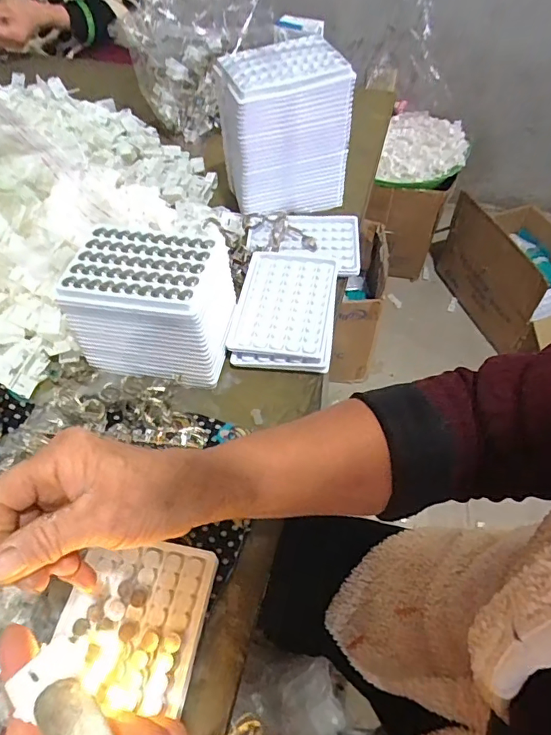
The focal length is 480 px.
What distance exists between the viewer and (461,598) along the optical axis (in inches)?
16.01

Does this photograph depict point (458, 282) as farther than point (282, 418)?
Yes

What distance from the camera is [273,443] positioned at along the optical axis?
290 mm

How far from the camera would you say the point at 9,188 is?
1.647 ft

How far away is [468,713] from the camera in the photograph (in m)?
0.325

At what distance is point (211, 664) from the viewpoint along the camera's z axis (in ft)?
1.065

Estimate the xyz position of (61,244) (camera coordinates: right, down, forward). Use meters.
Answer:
(-0.211, -0.122, 0.471)

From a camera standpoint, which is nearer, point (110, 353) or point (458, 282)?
point (110, 353)

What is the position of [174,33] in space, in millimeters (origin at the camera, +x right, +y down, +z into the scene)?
(-136, -450, 642)

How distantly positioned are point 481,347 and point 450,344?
0.273 ft

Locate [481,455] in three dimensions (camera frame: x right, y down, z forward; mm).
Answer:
(140, 60, 324)

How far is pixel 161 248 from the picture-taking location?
42.6 cm

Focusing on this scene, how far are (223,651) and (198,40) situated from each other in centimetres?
73.8

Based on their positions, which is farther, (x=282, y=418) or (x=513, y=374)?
(x=282, y=418)

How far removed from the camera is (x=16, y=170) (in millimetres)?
510

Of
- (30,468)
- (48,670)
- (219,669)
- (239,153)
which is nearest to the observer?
(48,670)

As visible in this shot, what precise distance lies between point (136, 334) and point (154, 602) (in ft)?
0.708

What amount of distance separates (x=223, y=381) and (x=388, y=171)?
1.058 metres

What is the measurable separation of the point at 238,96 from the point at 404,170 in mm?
914

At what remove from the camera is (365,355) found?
1.175 meters

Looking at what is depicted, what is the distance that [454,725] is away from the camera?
337 mm

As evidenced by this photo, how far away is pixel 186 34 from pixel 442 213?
91.2 centimetres

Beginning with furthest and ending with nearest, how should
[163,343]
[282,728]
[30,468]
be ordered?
[282,728], [163,343], [30,468]
